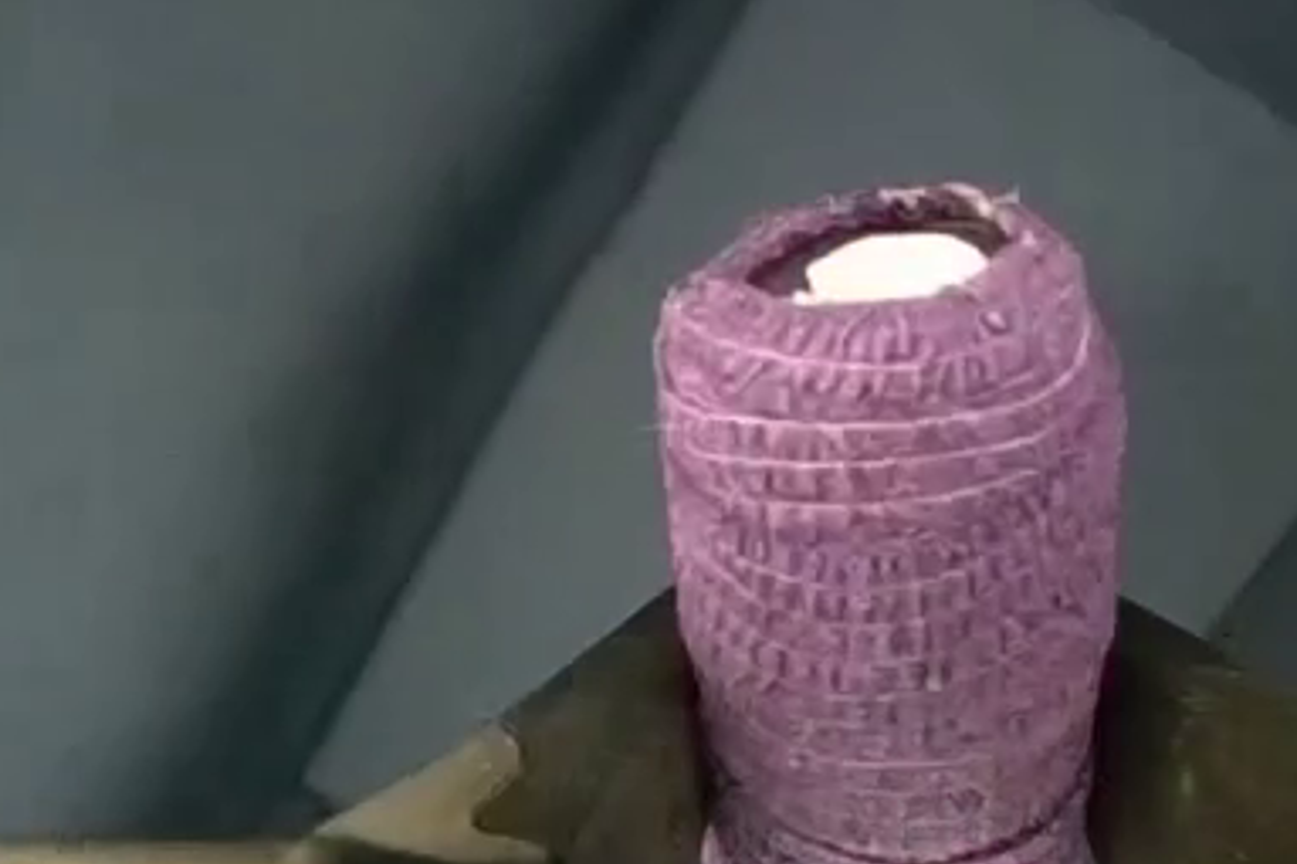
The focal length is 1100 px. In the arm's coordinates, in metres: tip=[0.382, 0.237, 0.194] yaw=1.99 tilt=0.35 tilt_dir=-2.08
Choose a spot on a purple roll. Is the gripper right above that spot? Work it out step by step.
Purple roll: at (885, 503)
Going straight down, the gripper lands at: (898, 636)
Offset right in the picture ≈ 0.003 m
Offset up in the picture ≈ 0.017 m
Picture right, in the arm's axes = (cos(yaw), sin(yaw)) = (cos(1.99), sin(1.99)) = (-0.407, 0.913)
Picture up, in the arm's axes = (-sin(yaw), cos(yaw)) = (-0.913, -0.407)
Move = offset right * picture right + offset up * picture up = 0.003 * (-0.407, 0.913) + 0.017 * (-0.913, -0.407) = (-0.017, -0.004) m
New position = tip + move = (0.382, 0.237) + (-0.017, -0.004) = (0.365, 0.233) m
Length of the move = sqrt((-0.017)^2 + (-0.004)^2) = 0.017 m
Lined up (within 0.02 m)? 0.017 < 0.02, so yes
